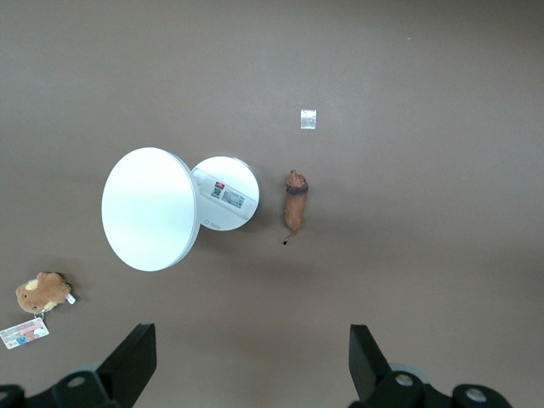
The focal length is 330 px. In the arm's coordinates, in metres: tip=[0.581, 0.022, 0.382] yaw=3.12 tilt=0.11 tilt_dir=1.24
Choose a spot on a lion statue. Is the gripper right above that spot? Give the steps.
Lion statue: pixel (294, 204)
Going straight down, the gripper lands at: (276, 199)
Error right in the image ~ 0.028 m
Error up in the image ~ 0.002 m
Image right, in the arm's axes = (cos(yaw), sin(yaw)) = (cos(3.12), sin(3.12)) = (-1.000, 0.022)
Image up, in the arm's axes = (-sin(yaw), cos(yaw)) = (-0.022, -1.000)
Move = error right * image right + error up * image up = 0.028 * (-1.000, 0.022) + 0.002 * (-0.022, -1.000) = (-0.028, -0.001) m
Goal = tip + move = (0.581, 0.022) + (-0.028, -0.001) = (0.553, 0.021) m
Distance to move = sqrt((-0.028)**2 + (-0.001)**2) = 0.028 m
Lined up (within 0.02 m)? 0.028 >= 0.02, so no
